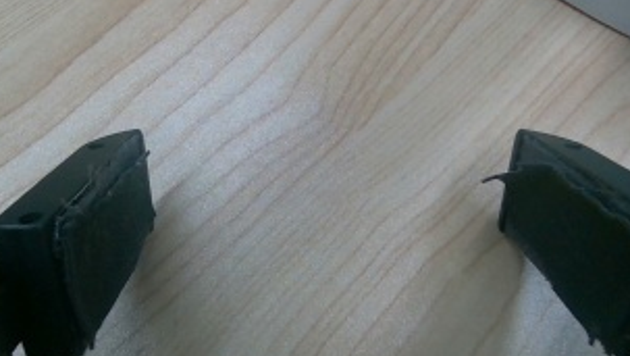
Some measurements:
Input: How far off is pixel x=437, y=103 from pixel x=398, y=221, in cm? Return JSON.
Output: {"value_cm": 3.5}
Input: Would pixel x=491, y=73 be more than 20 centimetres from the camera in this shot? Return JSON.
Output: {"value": false}
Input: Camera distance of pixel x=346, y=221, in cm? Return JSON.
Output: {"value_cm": 10.7}
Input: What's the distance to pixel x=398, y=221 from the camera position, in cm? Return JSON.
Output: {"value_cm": 10.8}
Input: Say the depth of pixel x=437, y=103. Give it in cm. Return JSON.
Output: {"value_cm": 12.1}
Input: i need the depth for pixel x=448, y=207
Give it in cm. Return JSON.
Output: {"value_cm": 11.0}
